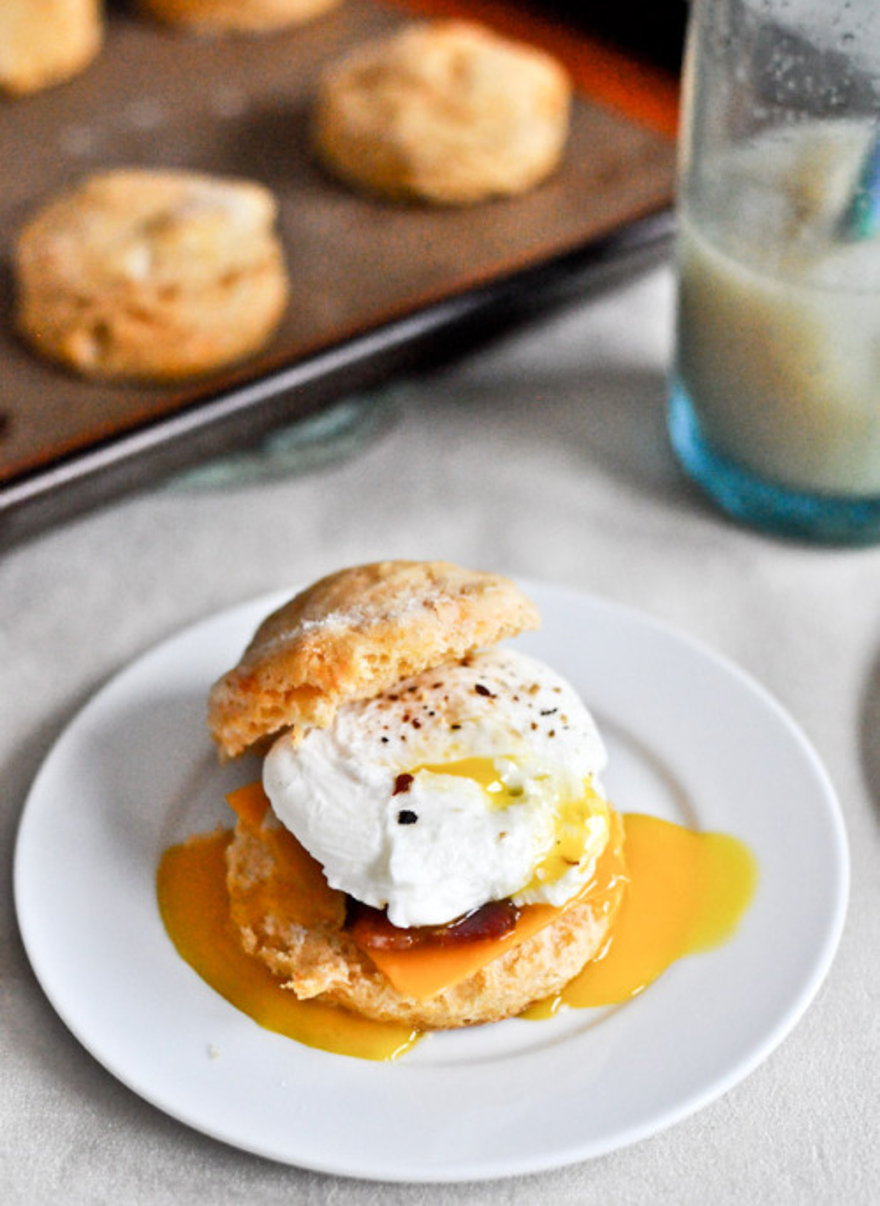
Operator: What's the minimum gripper opening that fits around the white round plate? Report lengths in cm. A rough figure will do. Write numbers in words.
Robot: Seventeen centimetres.
Operator: I'm curious how wide the poached egg is. Report lengths in cm. A rough figure will do. Write numbers in words.
Robot: Seven centimetres.
Operator: will need to grip the biscuit sandwich, how wide is it
Report lengths in cm. A rough figure will do. Write numbers in words.
Robot: Eight centimetres.
Operator: Range to the white round plate? Report lengths in cm. A rough figure will do. Write numbers in words.
Robot: Forty-two centimetres.
